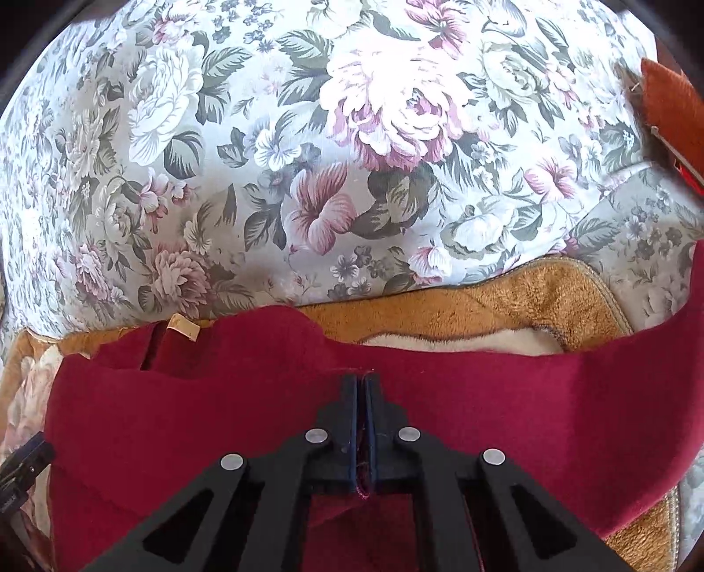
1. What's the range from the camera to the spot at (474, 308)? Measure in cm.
19.2 cm.
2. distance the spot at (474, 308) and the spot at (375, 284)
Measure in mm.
79 mm.
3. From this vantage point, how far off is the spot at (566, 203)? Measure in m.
0.157 m.
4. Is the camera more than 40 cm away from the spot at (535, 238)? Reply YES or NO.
NO.
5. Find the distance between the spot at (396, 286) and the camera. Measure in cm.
21.3 cm.
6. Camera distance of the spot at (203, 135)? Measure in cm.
15.7 cm.
